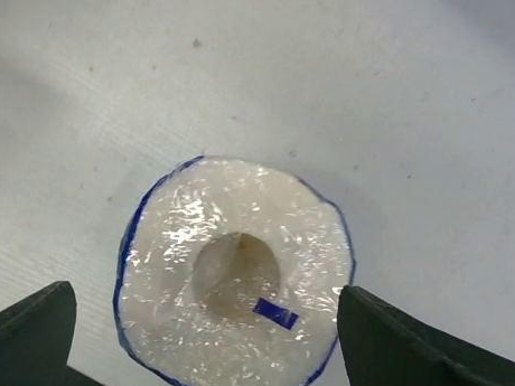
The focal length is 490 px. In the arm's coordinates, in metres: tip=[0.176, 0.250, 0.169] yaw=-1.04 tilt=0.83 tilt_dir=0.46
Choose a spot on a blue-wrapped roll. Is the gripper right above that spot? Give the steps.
Blue-wrapped roll: pixel (234, 280)
Going straight down, the gripper lands at: (196, 267)
Error right in the picture ≈ 0.017 m
Error up in the picture ≈ -0.007 m
Picture right, in the arm's axes = (cos(yaw), sin(yaw)) = (cos(-1.04), sin(-1.04)) = (0.506, -0.862)
Picture up, in the arm's axes = (-sin(yaw), cos(yaw)) = (0.862, 0.506)
Move = error right × picture right + error up × picture up = 0.017 × (0.506, -0.862) + (-0.007) × (0.862, 0.506) = (0.003, -0.018) m
Goal = tip + move = (0.176, 0.250) + (0.003, -0.018) = (0.179, 0.232) m
Distance to move = √(0.003² + (-0.018)²) = 0.018 m
Lined up (within 0.02 m)? 0.018 < 0.02, so yes
